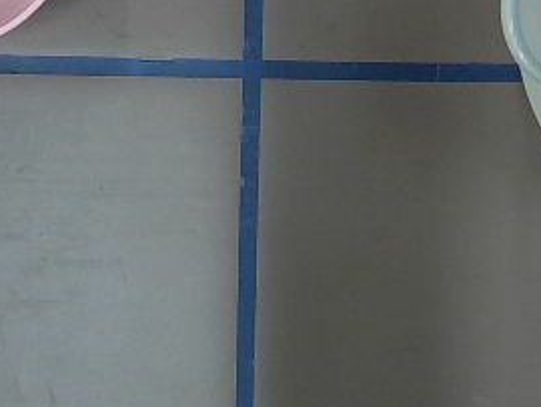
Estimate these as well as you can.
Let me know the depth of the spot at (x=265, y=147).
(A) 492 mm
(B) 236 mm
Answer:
A
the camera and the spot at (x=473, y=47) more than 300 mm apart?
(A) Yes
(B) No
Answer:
A
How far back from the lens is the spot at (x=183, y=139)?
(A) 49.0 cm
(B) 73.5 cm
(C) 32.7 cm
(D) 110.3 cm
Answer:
A
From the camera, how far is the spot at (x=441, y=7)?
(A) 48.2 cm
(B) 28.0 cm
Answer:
A
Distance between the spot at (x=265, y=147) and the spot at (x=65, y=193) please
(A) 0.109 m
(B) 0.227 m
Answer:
A
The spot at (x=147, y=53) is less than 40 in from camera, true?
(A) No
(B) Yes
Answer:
B
